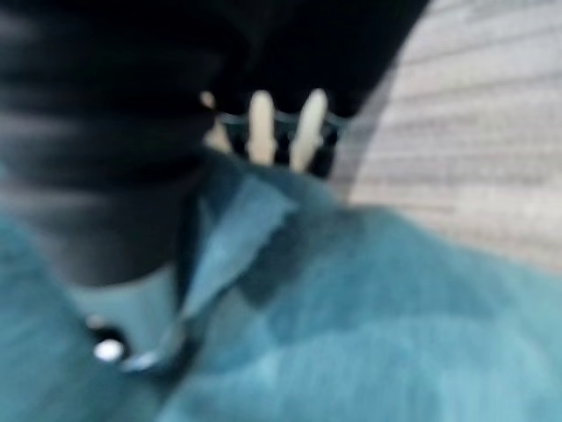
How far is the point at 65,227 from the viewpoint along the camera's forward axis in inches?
3.02

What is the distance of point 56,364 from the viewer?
0.293 ft

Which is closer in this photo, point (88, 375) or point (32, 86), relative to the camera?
point (32, 86)

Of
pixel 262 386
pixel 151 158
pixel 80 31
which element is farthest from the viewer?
pixel 262 386

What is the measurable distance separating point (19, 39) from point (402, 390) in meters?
0.11

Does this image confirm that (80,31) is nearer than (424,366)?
Yes

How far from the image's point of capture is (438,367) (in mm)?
82

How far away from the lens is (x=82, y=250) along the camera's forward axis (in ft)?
0.28

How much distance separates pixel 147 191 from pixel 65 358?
6.4 centimetres

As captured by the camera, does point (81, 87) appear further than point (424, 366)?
No

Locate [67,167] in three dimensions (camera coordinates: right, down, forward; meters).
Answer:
(-0.045, -0.013, 0.063)

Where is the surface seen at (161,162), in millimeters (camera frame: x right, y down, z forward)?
(-26, -15, 68)

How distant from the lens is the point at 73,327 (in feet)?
0.27

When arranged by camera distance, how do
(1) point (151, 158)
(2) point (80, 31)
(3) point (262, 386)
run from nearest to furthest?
(2) point (80, 31) < (1) point (151, 158) < (3) point (262, 386)

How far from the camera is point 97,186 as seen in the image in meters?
0.07

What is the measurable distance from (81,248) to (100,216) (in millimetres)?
15

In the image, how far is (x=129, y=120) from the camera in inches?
2.16

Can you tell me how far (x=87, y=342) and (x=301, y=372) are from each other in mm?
65

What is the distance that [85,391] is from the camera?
0.09 m

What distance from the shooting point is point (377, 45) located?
0.08 m

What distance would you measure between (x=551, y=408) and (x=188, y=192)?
0.12 m

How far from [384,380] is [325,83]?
0.09 meters

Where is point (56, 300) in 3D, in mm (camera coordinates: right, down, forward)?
(-65, 23, 85)
